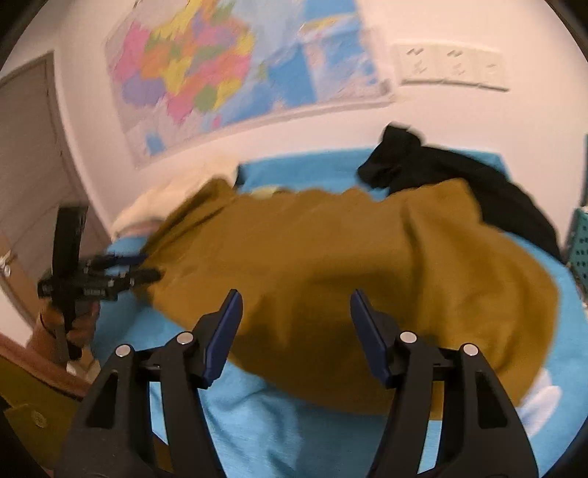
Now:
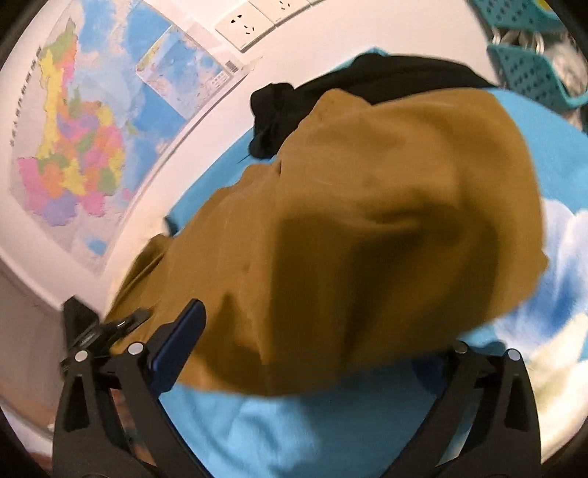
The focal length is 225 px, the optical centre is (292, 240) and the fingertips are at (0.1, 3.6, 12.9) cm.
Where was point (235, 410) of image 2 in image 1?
[252, 392]
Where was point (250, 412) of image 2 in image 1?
[270, 401]
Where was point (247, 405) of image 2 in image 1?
[268, 393]
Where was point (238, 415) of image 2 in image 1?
[255, 397]
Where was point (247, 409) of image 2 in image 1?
[267, 397]
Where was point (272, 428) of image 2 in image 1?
[285, 423]
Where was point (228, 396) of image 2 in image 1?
[247, 375]
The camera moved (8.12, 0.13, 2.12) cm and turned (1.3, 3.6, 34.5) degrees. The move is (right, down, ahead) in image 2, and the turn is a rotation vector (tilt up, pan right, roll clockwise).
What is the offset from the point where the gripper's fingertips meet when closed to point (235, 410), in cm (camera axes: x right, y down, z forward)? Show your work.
Same point in image 1: (252, 392)
Lens distortion: too large to triangulate
Depth ≈ 13.3 cm
Right of the camera ≈ -4.4 cm
Down from the camera ≈ 13.2 cm
From the fingertips = (right, down, depth) − fingertips = (-4.4, 13.2, 13.3) − (0.1, 3.6, 12.9) = (-4.5, 9.6, 0.4) cm
Between the fingers? no
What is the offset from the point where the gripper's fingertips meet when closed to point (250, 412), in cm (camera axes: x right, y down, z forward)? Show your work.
Same point in image 1: (270, 401)
Lens distortion: too large to triangulate
Depth ≈ 12.5 cm
Right of the camera ≈ -3.0 cm
Down from the camera ≈ 12.4 cm
From the fingertips = (right, down, depth) − fingertips = (-3.0, 12.4, 12.5) − (0.1, 3.6, 12.9) = (-3.1, 8.8, -0.4) cm
Between the fingers? no
